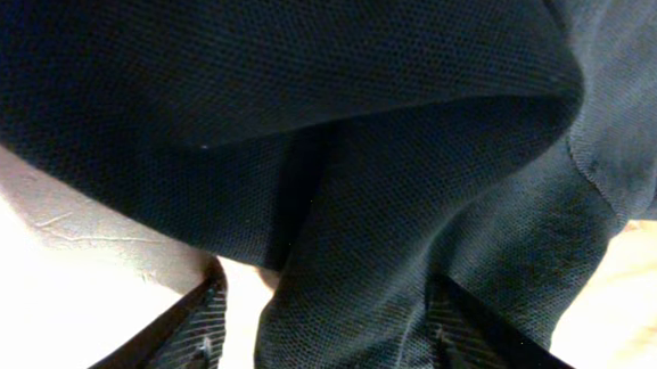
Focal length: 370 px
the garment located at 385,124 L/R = Right
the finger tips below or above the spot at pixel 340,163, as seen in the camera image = Below
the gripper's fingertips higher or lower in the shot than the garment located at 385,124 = Lower
